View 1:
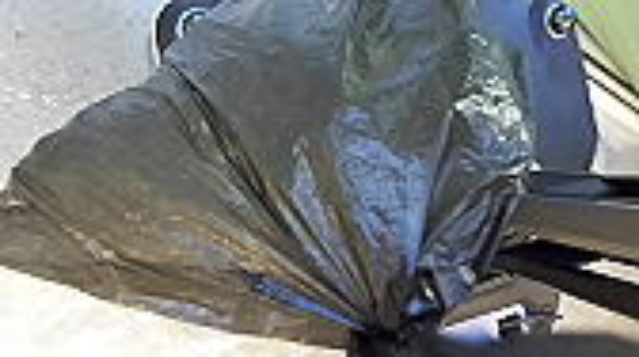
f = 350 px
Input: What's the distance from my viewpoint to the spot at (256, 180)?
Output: 14.2 centimetres.
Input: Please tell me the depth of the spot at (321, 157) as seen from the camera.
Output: 13.7 centimetres.
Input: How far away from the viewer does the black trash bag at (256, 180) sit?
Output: 14.2 centimetres.
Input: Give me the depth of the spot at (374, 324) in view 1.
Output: 12.2 centimetres.
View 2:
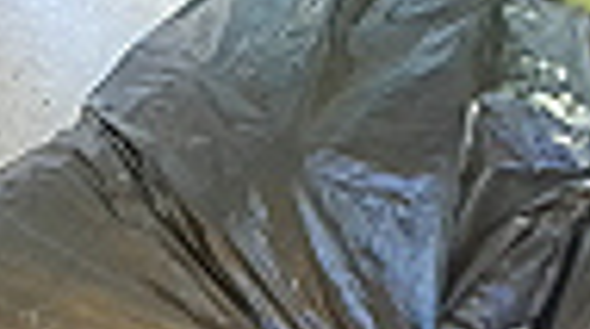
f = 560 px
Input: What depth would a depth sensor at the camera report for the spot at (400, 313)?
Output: 12.2 centimetres.
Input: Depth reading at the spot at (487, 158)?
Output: 14.0 centimetres.
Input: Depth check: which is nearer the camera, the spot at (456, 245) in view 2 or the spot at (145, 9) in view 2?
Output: The spot at (456, 245) in view 2.
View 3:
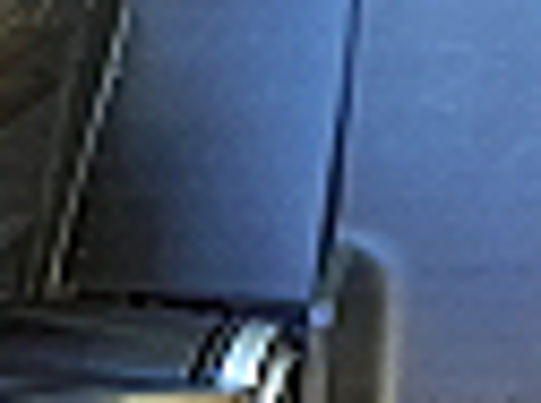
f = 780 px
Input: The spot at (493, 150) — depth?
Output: 41.6 centimetres.
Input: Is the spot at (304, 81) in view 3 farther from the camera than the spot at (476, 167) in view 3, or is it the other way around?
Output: The spot at (304, 81) in view 3.
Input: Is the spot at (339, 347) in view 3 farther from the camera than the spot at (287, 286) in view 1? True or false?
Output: True.
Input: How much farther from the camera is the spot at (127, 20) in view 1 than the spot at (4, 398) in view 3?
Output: 42.2 centimetres.
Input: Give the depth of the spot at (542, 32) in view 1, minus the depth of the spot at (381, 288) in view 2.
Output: 40.2 centimetres.
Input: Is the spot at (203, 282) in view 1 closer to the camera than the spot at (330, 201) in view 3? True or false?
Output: True.
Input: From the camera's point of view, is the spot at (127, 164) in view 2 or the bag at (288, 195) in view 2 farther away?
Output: The spot at (127, 164) in view 2.
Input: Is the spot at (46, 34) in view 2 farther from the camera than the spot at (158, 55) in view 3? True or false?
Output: True.
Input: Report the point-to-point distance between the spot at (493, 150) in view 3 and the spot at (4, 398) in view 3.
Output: 29.2 centimetres.
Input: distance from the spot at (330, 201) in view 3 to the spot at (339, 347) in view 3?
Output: 9.3 centimetres.
